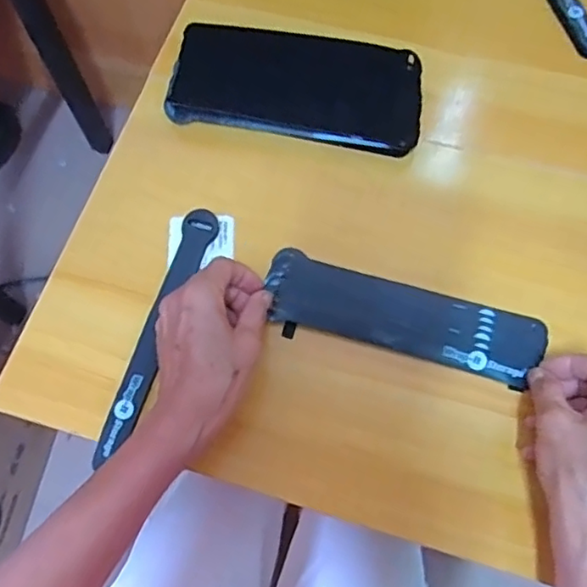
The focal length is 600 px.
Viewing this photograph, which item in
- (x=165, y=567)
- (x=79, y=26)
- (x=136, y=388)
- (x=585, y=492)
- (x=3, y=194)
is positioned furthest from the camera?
(x=3, y=194)

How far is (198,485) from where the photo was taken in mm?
479

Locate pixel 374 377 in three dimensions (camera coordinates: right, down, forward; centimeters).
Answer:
(5.8, 5.9, 42.4)

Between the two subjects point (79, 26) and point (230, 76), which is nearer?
point (230, 76)

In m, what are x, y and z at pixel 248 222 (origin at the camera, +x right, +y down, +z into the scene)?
(-0.036, -0.056, 0.469)

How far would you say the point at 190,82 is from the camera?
491 millimetres

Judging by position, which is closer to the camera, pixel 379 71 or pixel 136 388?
pixel 136 388

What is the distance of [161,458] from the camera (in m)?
0.332

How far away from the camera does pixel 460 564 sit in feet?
2.677

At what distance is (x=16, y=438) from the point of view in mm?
795

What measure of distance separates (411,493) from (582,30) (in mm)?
419

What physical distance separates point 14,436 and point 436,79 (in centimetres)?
67.9

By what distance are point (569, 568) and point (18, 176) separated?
3.552 ft

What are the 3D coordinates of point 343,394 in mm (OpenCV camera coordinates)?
(36, 72, 427)

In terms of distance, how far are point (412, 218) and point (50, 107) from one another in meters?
0.900

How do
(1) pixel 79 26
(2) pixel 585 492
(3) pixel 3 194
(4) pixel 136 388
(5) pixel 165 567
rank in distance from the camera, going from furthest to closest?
(3) pixel 3 194 → (1) pixel 79 26 → (5) pixel 165 567 → (4) pixel 136 388 → (2) pixel 585 492

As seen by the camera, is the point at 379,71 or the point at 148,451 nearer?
the point at 148,451

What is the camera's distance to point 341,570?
0.453 m

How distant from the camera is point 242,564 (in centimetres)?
48.2

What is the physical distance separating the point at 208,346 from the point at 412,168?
9.10 inches

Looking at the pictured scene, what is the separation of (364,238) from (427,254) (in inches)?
1.93

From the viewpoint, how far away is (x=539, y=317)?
427 millimetres

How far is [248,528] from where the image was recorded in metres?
0.485
